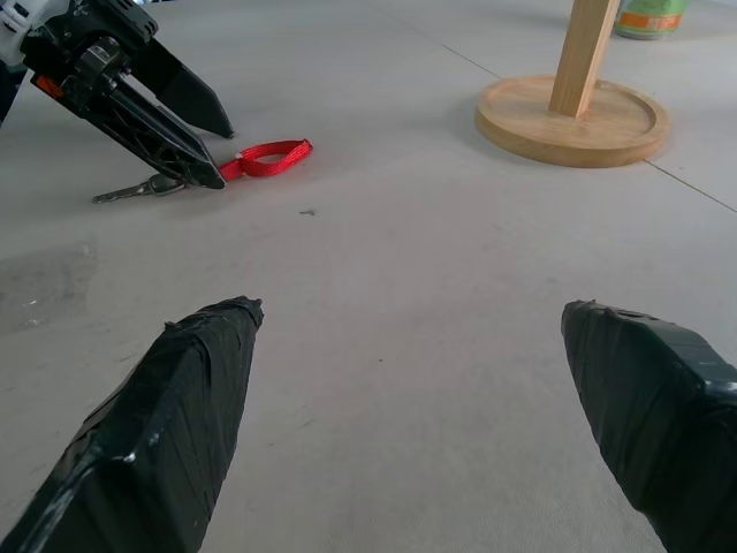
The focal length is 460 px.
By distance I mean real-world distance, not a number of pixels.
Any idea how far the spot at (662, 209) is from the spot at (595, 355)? 20.5cm
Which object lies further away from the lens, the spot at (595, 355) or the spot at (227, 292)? the spot at (227, 292)
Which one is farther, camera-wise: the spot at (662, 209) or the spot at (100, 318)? the spot at (662, 209)
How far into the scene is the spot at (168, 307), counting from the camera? 19.8cm
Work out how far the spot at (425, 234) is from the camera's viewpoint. 23.2cm
